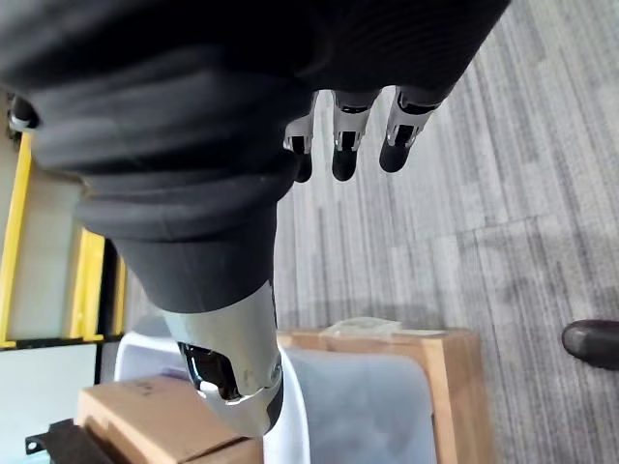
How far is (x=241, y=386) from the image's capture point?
75 mm

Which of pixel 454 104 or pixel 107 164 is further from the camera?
pixel 454 104

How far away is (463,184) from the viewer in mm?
586

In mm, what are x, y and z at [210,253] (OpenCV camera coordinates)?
(-17, 2, 57)

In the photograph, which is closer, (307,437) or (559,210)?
(307,437)

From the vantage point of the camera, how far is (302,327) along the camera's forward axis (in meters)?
0.853

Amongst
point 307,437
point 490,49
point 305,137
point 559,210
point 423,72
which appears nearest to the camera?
point 423,72

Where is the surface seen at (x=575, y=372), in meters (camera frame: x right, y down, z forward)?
(0.418, 0.198, 0.438)

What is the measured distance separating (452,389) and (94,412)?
0.514 m

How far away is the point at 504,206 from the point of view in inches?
21.01

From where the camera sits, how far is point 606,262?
1.417 ft

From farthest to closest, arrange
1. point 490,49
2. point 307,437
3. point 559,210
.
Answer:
point 490,49 → point 559,210 → point 307,437

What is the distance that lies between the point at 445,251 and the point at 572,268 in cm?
19.2

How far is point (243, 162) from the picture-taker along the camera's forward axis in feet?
0.170

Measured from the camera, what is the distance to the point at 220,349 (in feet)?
0.222

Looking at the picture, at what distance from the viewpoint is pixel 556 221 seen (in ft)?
1.576

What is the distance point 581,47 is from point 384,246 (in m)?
0.486

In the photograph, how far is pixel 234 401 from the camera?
7.7 cm

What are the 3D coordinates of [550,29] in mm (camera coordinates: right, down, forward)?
(451, -384, 517)

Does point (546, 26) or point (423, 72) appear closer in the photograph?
point (423, 72)

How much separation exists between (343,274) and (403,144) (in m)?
0.634

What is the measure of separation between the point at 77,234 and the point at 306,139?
2440 mm

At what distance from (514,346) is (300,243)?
57.4 centimetres
